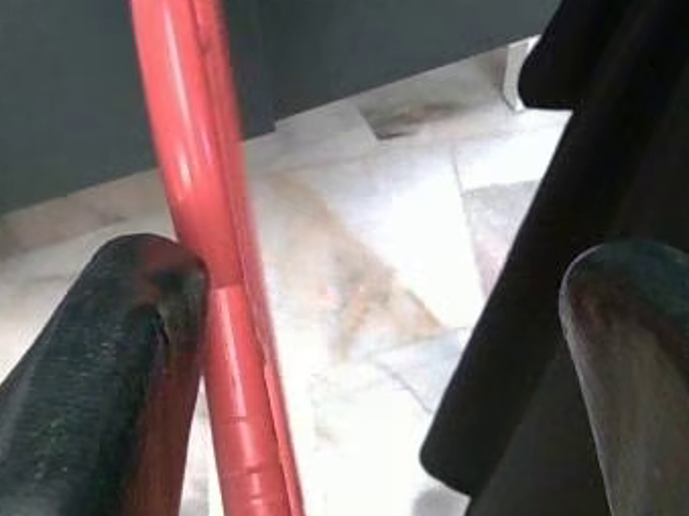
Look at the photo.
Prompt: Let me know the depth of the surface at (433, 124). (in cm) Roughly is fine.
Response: It's roughly 108 cm from the lens.

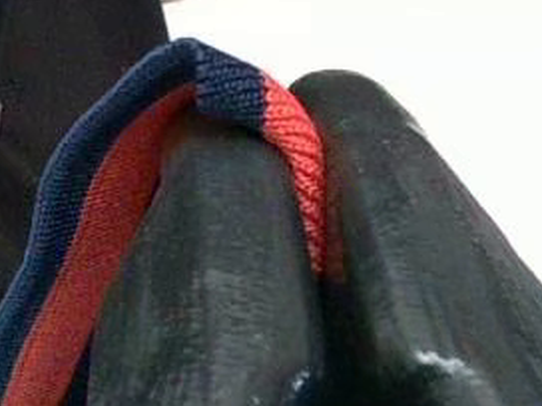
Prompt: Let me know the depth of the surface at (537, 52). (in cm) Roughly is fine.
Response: It's roughly 96 cm from the lens.

